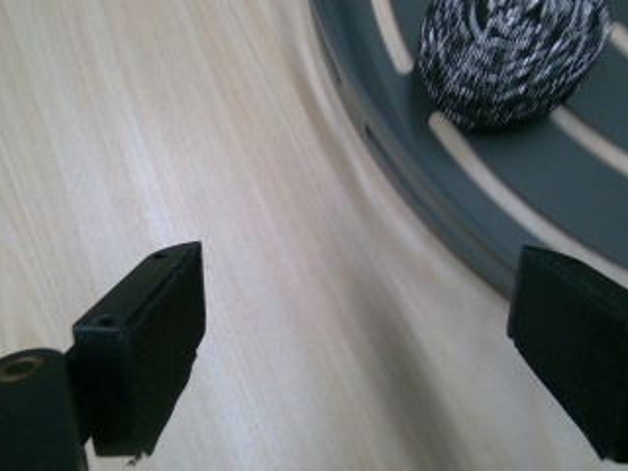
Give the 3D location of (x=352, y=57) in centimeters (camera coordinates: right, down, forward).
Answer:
(1.6, -7.6, 18.2)

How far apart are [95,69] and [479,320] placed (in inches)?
7.96

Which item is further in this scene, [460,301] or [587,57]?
[460,301]

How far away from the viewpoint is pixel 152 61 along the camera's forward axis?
19.5cm

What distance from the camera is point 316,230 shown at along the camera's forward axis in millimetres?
175

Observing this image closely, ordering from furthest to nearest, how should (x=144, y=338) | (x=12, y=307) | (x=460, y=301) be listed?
(x=12, y=307) > (x=460, y=301) > (x=144, y=338)

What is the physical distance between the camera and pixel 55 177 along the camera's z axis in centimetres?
19.3

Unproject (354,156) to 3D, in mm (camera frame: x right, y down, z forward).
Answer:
(17, -33, 177)

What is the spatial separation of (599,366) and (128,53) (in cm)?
21.3

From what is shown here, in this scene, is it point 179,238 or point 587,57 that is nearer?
point 587,57

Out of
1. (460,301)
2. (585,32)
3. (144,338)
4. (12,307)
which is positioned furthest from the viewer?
(12,307)

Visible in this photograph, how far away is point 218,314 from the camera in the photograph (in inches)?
6.88

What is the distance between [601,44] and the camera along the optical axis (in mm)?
137

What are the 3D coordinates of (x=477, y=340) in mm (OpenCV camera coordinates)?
(62, 40, 161)

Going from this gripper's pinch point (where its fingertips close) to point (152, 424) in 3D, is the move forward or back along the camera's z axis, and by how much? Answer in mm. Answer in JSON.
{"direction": "back", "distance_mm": 39}

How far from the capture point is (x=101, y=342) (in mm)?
64

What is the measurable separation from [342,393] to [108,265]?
112mm

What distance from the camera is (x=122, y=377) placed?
0.215 feet

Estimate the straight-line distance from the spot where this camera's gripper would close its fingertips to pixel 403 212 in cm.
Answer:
6.7

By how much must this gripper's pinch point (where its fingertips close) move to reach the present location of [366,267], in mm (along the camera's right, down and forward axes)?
(12, 6, 58)

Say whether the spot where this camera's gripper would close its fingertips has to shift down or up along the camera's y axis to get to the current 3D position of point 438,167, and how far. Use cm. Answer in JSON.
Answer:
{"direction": "up", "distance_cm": 3.4}

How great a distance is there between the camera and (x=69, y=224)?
0.618 ft

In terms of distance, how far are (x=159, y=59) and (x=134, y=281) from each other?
5.94 inches

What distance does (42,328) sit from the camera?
18.3 centimetres

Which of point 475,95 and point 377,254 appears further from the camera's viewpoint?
point 377,254

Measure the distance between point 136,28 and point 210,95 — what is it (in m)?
0.052
